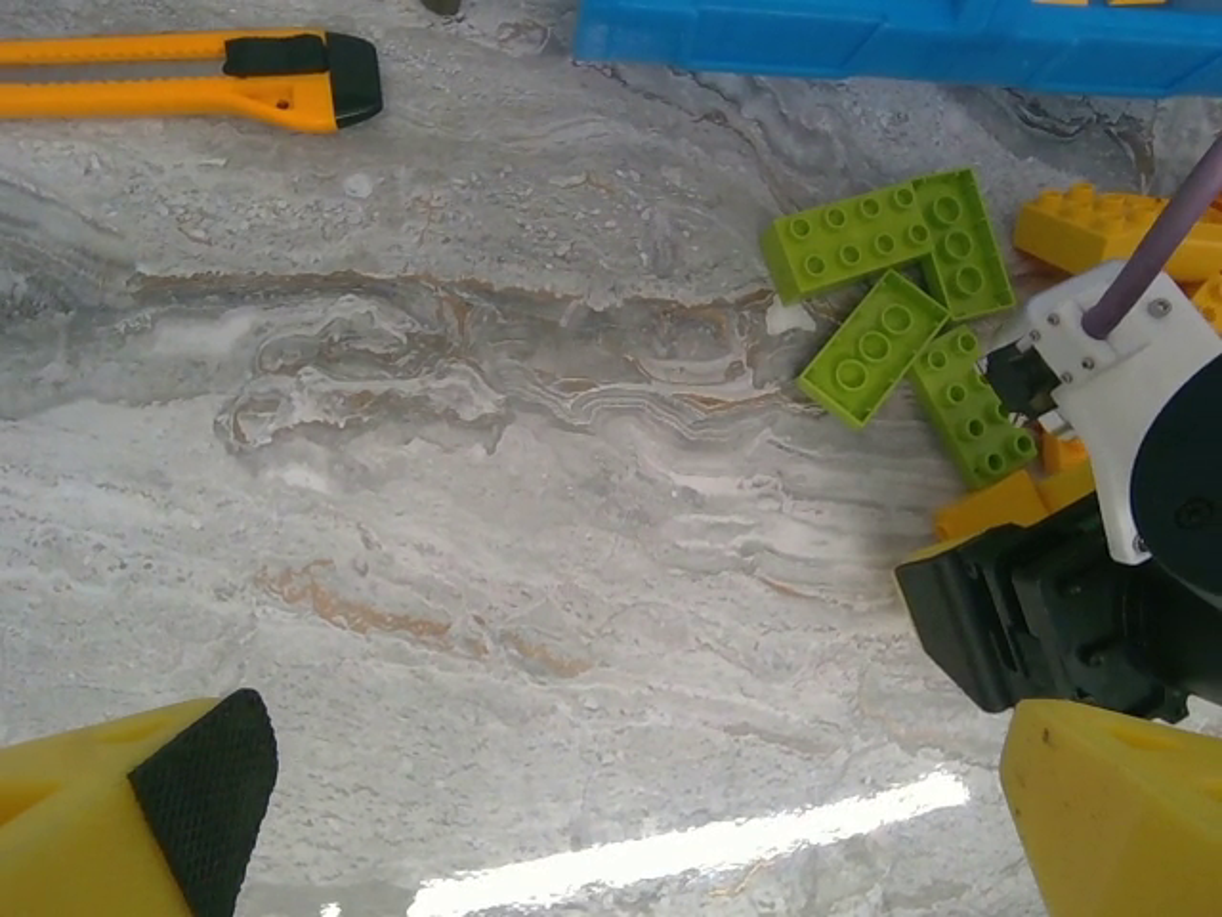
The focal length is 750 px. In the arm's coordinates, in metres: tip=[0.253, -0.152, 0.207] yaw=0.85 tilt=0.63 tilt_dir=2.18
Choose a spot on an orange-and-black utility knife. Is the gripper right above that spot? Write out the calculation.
Orange-and-black utility knife: at (182, 79)
Spot straight below the gripper: (542, 636)
Offset right in the picture ≈ -0.136 m
Offset up in the picture ≈ 0.202 m
Picture right, in the arm's axes = (cos(yaw), sin(yaw)) = (cos(0.85), sin(0.85)) = (0.660, 0.751)
Picture up, in the arm's axes = (-sin(yaw), cos(yaw)) = (-0.751, 0.660)
Move = offset right · picture right + offset up · picture up = -0.136 · (0.660, 0.751) + 0.202 · (-0.751, 0.660) = (-0.241, 0.031) m
Goal = tip + move = (0.253, -0.152) + (-0.241, 0.031) = (0.012, -0.121) m
Distance to move = √((-0.241)² + 0.031²) = 0.243 m
Lined up (within 0.02 m)? 0.243 ≥ 0.02, so no
